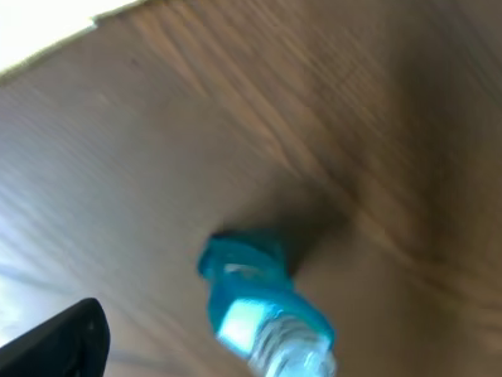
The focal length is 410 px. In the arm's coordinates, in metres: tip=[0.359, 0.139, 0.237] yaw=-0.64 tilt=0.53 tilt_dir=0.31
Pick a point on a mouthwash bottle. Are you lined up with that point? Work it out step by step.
Mouthwash bottle: at (274, 330)
Spot straight below the gripper: (202, 211)
Error right in the image ≈ 0.019 m
Error up in the image ≈ -0.042 m
Image right, in the arm's axes = (cos(yaw), sin(yaw)) = (cos(-0.64), sin(-0.64)) = (0.802, -0.597)
Image up, in the arm's axes = (-sin(yaw), cos(yaw)) = (0.597, 0.802)
Move = error right × image right + error up × image up = 0.019 × (0.802, -0.597) + (-0.042) × (0.597, 0.802) = (-0.010, -0.045) m
Target = tip + move = (0.359, 0.139) + (-0.010, -0.045) = (0.349, 0.094) m
Length of the move = √((-0.010)² + (-0.045)²) = 0.046 m
Lined up (within 0.02 m)? 0.046 ≥ 0.02, so no
